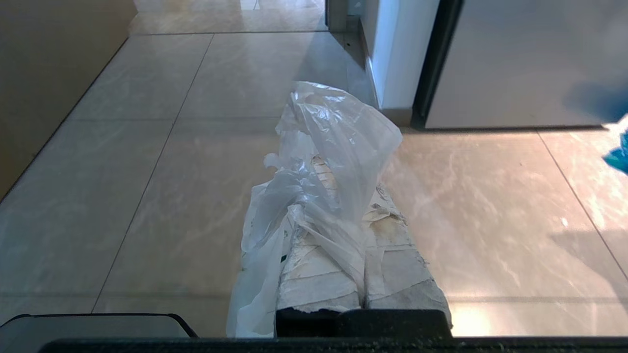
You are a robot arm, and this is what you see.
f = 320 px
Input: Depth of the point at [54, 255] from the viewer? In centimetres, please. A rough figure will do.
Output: 79
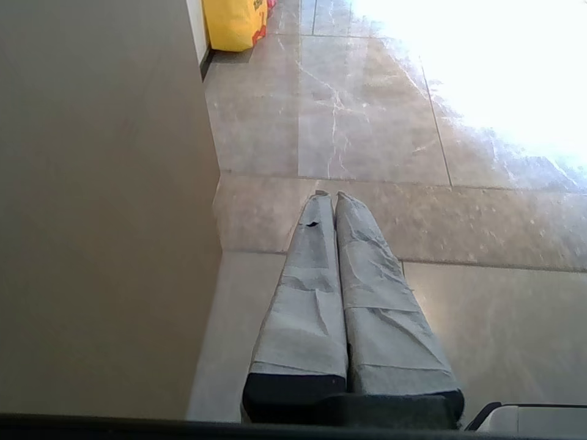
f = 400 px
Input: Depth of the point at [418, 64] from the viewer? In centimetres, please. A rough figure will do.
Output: 145
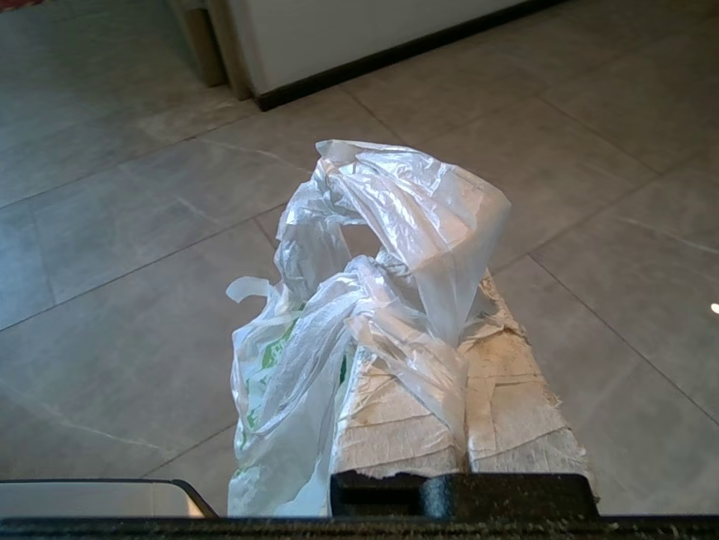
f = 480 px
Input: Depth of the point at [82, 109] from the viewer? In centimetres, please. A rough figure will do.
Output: 140
